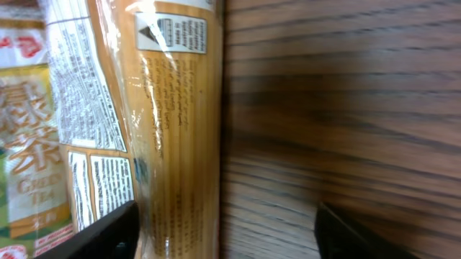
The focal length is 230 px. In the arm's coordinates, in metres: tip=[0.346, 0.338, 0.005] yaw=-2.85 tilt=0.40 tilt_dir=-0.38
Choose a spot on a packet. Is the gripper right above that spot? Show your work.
Packet: pixel (36, 220)
Spot straight below the gripper: (239, 195)
Offset right in the image ~ -0.094 m
Offset up in the image ~ -0.014 m
Image right, in the arm's axes = (cos(yaw), sin(yaw)) = (cos(-2.85), sin(-2.85)) = (-0.958, -0.287)
Image up, in the arm's axes = (-sin(yaw), cos(yaw)) = (0.287, -0.958)
Move = offset right * image right + offset up * image up = -0.094 * (-0.958, -0.287) + (-0.014) * (0.287, -0.958) = (0.086, 0.040) m
New position = tip + move = (0.346, 0.338) + (0.086, 0.040) = (0.432, 0.378) m
Length of the move = sqrt(0.086**2 + 0.040**2) = 0.095 m
Lined up (within 0.02 m)? 0.095 >= 0.02, so no
